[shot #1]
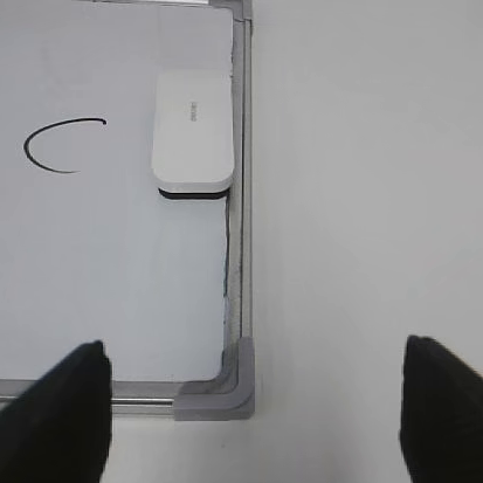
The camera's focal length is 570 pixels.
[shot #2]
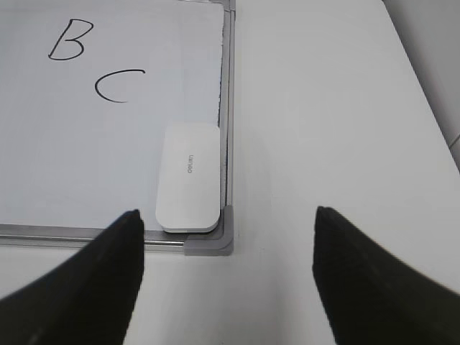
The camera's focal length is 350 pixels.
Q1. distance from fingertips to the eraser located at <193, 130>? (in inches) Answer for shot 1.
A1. 14.2 inches.

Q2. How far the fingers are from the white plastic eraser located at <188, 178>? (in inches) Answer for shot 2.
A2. 10.0 inches.

